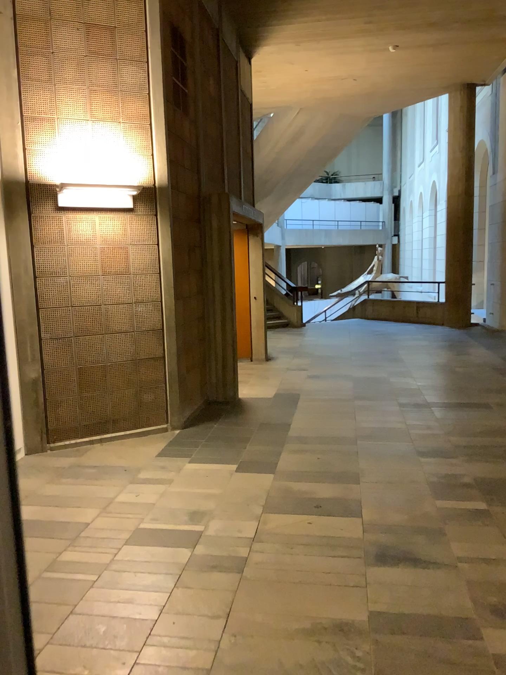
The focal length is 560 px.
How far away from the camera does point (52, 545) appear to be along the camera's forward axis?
10.3ft

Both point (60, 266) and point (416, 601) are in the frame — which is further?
point (60, 266)

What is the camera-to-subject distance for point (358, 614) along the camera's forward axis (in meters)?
2.43

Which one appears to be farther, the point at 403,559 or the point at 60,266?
the point at 60,266

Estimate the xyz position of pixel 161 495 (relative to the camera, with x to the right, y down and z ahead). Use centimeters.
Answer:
(-61, 110, 373)

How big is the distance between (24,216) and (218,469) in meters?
2.48

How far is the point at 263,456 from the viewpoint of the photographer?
4410 millimetres

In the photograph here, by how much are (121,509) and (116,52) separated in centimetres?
360

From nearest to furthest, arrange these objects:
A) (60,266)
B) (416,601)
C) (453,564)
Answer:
(416,601)
(453,564)
(60,266)

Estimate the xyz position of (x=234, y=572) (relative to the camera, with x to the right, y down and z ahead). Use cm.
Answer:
(-9, 120, 279)

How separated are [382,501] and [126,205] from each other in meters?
3.11

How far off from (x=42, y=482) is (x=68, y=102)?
116 inches

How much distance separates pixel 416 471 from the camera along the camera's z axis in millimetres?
3965

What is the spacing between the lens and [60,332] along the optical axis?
4652mm

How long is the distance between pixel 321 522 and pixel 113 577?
120 centimetres

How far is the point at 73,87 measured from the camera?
4.51 meters

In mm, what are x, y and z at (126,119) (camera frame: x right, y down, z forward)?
(-1059, -1784, 4738)

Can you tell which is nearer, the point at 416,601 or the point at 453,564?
the point at 416,601

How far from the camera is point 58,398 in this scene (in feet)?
15.5

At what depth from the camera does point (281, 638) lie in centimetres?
230

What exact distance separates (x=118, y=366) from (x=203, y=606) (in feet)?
8.92

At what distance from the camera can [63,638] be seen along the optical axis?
7.69 ft

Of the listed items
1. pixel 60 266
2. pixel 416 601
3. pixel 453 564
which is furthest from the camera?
pixel 60 266
